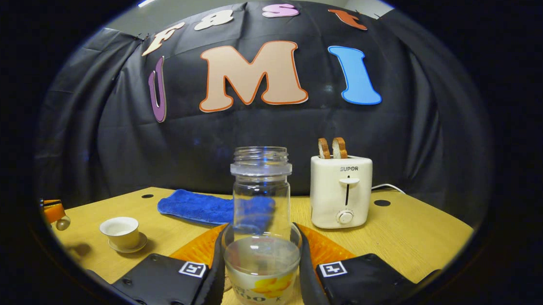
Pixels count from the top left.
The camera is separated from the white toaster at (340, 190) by 24.7 cm.
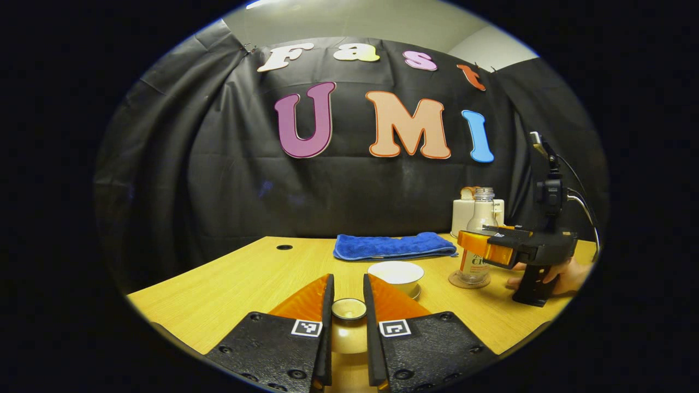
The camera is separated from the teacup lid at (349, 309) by 8.8 cm.
